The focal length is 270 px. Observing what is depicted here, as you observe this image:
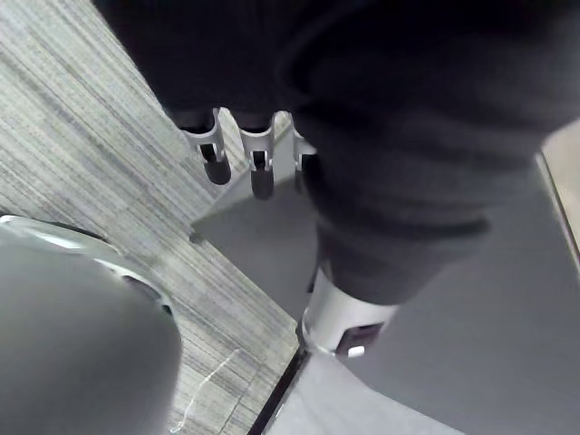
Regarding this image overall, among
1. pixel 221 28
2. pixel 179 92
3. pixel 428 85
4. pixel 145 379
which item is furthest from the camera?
pixel 145 379

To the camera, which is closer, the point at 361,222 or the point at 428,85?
the point at 428,85

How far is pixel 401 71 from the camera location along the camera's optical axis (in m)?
0.046

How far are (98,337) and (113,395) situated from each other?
0.098ft

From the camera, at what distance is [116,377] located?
0.412 feet

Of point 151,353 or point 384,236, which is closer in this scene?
point 384,236

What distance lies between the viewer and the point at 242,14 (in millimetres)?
62

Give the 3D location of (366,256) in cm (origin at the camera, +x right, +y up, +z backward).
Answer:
(1.8, -0.8, -7.2)

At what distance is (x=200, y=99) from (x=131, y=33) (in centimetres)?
2.4

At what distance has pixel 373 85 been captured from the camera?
0.161 feet

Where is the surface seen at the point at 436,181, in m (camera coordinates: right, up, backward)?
(0.027, 0.009, -0.054)

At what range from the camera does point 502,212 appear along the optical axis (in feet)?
0.471

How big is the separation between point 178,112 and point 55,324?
0.116 m

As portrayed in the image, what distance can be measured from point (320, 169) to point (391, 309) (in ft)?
0.165

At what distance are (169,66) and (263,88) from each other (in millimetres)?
28

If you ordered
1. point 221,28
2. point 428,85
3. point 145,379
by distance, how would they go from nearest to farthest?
point 428,85
point 221,28
point 145,379

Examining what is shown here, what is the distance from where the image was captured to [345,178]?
2.52 inches

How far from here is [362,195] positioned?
0.207 feet

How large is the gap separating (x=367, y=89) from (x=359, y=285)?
0.053 meters

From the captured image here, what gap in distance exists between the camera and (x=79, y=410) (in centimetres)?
14.9

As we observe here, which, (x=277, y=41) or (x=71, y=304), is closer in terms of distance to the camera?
(x=277, y=41)

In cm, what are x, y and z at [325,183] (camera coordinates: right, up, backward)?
(0.7, 1.1, -7.2)

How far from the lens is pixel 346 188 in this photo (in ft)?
0.214
